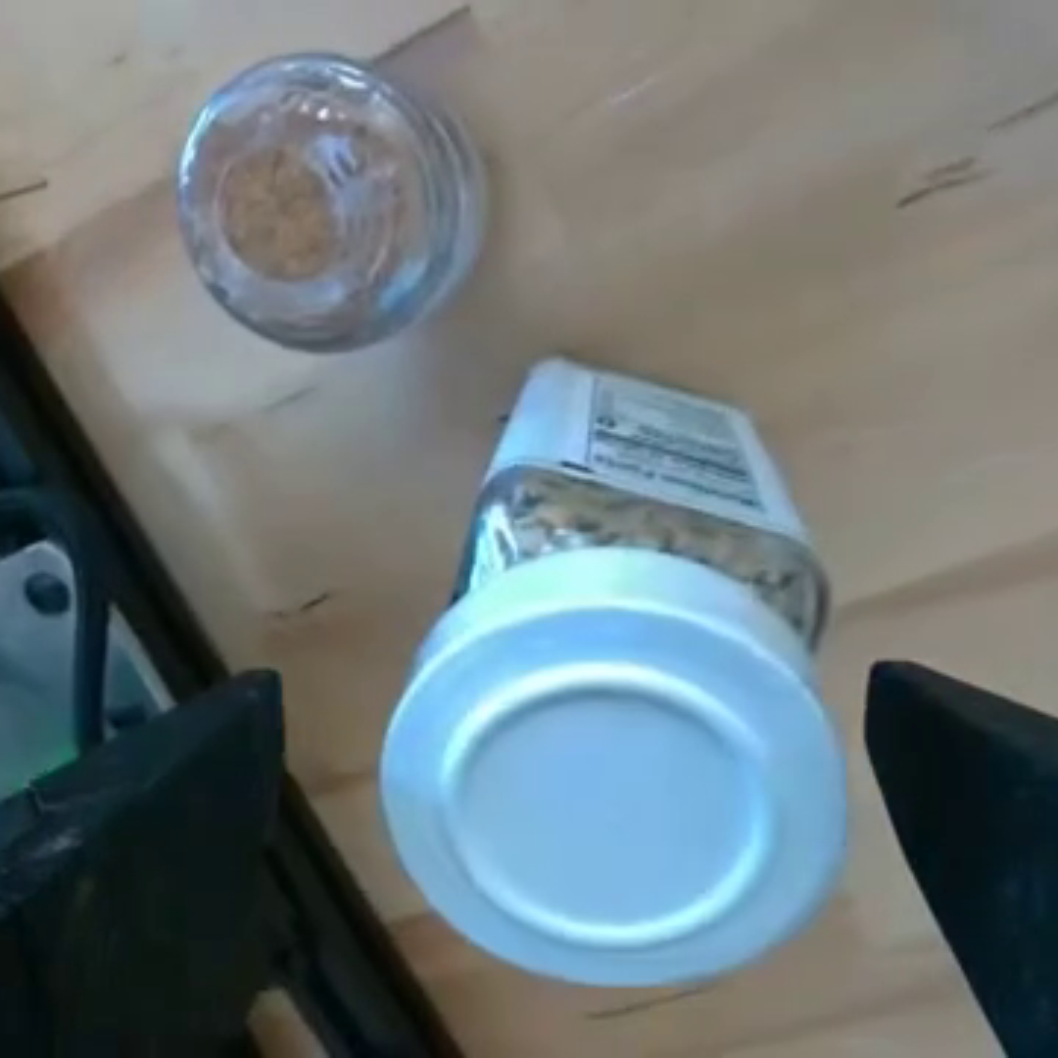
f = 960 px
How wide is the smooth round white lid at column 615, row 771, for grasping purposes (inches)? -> 1.6
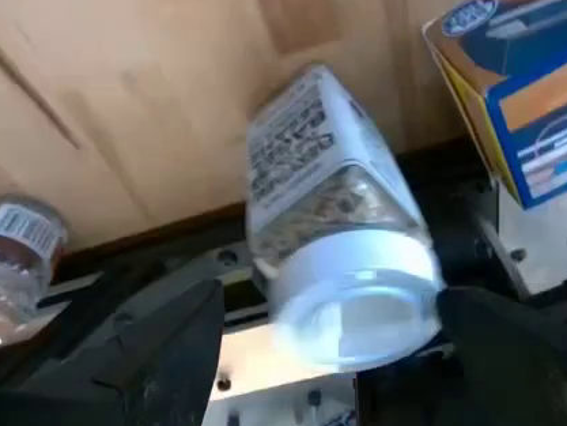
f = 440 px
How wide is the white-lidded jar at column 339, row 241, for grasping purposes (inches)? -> 2.0
